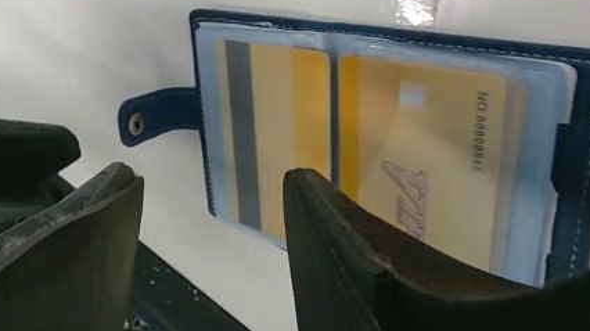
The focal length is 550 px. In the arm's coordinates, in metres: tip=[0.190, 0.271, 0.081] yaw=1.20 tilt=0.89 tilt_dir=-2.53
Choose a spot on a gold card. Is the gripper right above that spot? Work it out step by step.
Gold card: at (421, 126)
Where the gripper would land: (342, 109)
Error right in the image ≈ 0.029 m
Error up in the image ≈ 0.004 m
Image right, in the arm's axes = (cos(yaw), sin(yaw)) = (cos(1.20), sin(1.20)) = (0.362, 0.932)
Image up, in the arm's axes = (-sin(yaw), cos(yaw)) = (-0.932, 0.362)
Move = error right · image right + error up · image up = 0.029 · (0.362, 0.932) + 0.004 · (-0.932, 0.362) = (0.007, 0.028) m
New position = tip + move = (0.190, 0.271) + (0.007, 0.028) = (0.197, 0.299) m
Distance to move = √(0.007² + 0.028²) = 0.029 m
Lined up (within 0.02 m)? 0.029 ≥ 0.02, so no
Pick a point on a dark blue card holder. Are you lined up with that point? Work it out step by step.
Dark blue card holder: at (157, 112)
Where the gripper would land: (342, 109)
Error right in the image ≈ -0.089 m
Error up in the image ≈ -0.027 m
Image right, in the arm's axes = (cos(yaw), sin(yaw)) = (cos(1.20), sin(1.20)) = (0.362, 0.932)
Image up, in the arm's axes = (-sin(yaw), cos(yaw)) = (-0.932, 0.362)
Move = error right · image right + error up · image up = -0.089 · (0.362, 0.932) + (-0.027) · (-0.932, 0.362) = (-0.007, -0.093) m
New position = tip + move = (0.190, 0.271) + (-0.007, -0.093) = (0.183, 0.178) m
Distance to move = √((-0.007)² + (-0.093)²) = 0.093 m
Lined up (within 0.02 m)? 0.093 ≥ 0.02, so no
